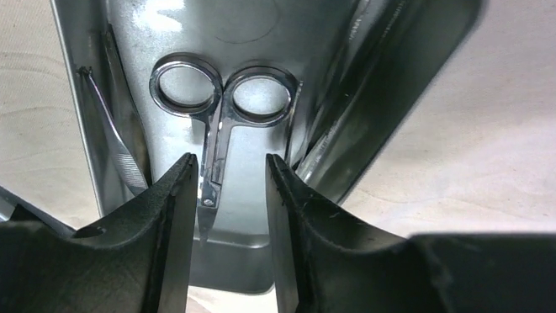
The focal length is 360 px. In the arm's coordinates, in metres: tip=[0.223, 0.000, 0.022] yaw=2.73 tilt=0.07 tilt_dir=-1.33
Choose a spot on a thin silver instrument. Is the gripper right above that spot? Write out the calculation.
Thin silver instrument: at (215, 111)
Going straight down, the gripper lands at: (231, 148)
Gap right in the image ≈ -0.006 m
Gap up in the image ≈ 0.025 m
Image right, in the arm's axes = (cos(yaw), sin(yaw)) = (cos(2.73), sin(2.73)) = (-0.916, 0.400)
Image up, in the arm's axes = (-sin(yaw), cos(yaw)) = (-0.400, -0.916)
Move = gap right × image right + gap up × image up = -0.006 × (-0.916, 0.400) + 0.025 × (-0.400, -0.916) = (-0.005, -0.025) m
Goal = tip + move = (0.223, 0.000) + (-0.005, -0.025) = (0.218, -0.025) m
Length of the move = √((-0.005)² + (-0.025)²) = 0.025 m
Lined up (within 0.02 m)? 0.025 ≥ 0.02, so no
